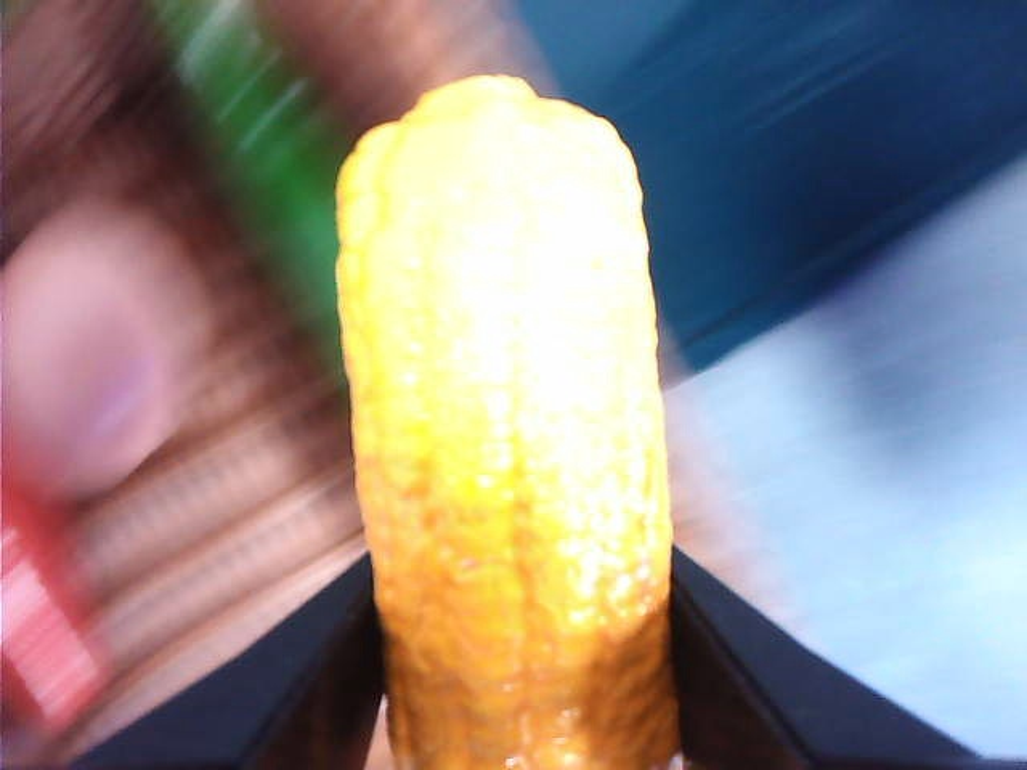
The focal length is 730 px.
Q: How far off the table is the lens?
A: 9 inches
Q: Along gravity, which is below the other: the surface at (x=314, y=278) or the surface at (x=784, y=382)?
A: the surface at (x=784, y=382)
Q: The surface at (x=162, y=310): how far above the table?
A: 1 inch
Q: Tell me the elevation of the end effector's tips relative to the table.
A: 4 inches
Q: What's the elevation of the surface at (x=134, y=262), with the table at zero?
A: 1 inch
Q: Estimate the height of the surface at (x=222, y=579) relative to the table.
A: 0 inches
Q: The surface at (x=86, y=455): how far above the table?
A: 1 inch
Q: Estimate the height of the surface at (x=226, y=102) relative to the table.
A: 1 inch
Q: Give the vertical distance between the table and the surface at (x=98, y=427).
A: 1 inch
